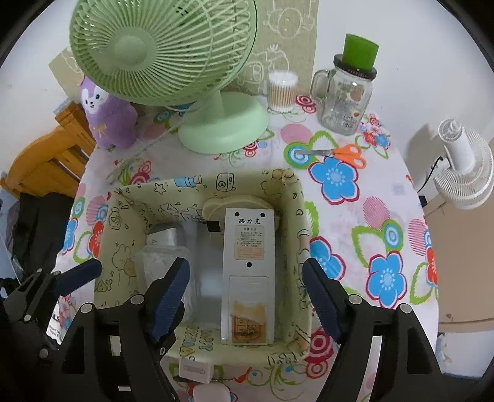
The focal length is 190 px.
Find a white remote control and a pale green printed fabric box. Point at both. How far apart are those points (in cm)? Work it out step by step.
White remote control: pixel (248, 272), depth ~ 15.0 cm
Pale green printed fabric box: pixel (296, 201), depth ~ 15.2 cm
Offset in the image plane ~ 7.0 cm
Depth offset = 15.2 - 15.0 = 0.2 cm
Total distance = sqrt(offset in the image plane**2 + depth offset**2) = sqrt(7.0**2 + 0.2**2) = 7.0 cm
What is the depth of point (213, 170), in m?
0.29
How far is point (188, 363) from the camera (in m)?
0.16
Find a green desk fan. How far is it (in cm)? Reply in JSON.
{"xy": [222, 123], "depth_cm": 30.1}
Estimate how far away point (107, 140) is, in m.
0.31
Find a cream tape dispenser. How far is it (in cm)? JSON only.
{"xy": [234, 203], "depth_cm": 17.8}
